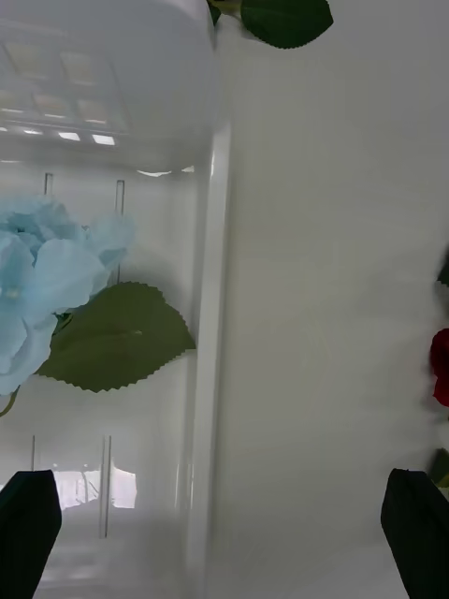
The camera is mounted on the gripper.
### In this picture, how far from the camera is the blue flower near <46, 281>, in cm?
15.3 centimeters

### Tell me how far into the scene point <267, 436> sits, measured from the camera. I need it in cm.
28.5 centimeters

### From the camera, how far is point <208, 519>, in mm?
257 millimeters

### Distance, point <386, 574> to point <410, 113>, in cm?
38.3 centimeters

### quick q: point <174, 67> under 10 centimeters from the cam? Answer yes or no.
no

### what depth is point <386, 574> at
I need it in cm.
30.4 centimeters

